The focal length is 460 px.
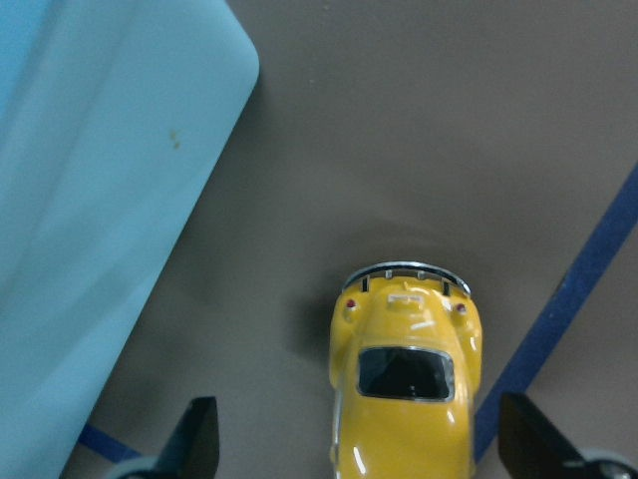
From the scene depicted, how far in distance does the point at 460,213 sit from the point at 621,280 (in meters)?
0.056

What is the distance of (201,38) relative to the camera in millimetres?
101

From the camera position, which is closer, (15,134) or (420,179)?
(15,134)

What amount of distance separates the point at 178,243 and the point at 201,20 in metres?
0.093

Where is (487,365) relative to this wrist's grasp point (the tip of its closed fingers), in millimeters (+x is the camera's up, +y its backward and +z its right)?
(15, -1, 46)

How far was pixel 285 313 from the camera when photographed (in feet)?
0.554

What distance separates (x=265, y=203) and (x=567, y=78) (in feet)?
0.351

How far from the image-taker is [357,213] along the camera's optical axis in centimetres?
16.1

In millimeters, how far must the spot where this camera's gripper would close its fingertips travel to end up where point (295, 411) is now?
26

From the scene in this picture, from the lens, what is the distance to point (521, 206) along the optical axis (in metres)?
0.152

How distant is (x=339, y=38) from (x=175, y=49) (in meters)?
0.078

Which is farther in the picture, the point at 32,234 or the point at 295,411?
the point at 295,411

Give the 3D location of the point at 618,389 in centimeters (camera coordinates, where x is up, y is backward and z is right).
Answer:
(-5.1, -15.4, 9.9)

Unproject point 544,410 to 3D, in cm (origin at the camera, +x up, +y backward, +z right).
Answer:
(-6.0, -15.9, 7.6)

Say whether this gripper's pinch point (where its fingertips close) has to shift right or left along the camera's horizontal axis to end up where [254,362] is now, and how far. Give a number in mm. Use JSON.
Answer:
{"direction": "left", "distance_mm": 37}

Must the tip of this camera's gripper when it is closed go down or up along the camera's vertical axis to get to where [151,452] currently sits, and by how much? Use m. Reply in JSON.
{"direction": "down", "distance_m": 0.027}

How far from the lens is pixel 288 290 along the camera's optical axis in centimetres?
16.8

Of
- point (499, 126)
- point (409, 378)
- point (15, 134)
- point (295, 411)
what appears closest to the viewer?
point (15, 134)

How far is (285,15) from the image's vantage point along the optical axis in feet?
0.512

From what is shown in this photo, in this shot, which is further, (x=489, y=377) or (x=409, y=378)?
(x=489, y=377)

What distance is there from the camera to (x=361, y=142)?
0.157 m

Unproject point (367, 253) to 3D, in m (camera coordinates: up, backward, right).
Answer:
(-0.006, -0.162, 0.015)

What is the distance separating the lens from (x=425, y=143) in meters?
0.154

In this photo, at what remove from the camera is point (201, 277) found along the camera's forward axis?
17.2 cm

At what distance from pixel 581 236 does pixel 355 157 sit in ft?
0.258

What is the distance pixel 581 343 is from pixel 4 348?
0.535 feet

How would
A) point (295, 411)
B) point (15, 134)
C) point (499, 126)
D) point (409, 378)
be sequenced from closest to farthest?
point (15, 134)
point (409, 378)
point (499, 126)
point (295, 411)
